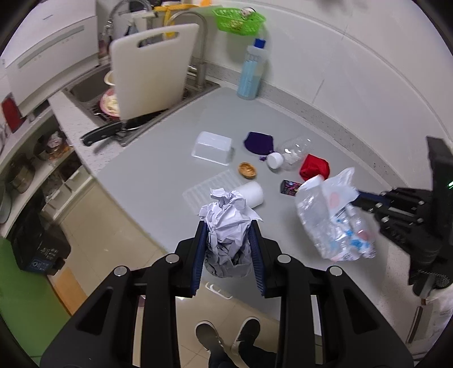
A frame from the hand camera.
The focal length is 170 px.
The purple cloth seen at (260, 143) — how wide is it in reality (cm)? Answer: about 6.9 cm
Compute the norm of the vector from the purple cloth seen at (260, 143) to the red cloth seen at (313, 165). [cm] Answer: about 13.1 cm
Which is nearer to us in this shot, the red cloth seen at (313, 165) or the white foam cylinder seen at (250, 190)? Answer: the white foam cylinder
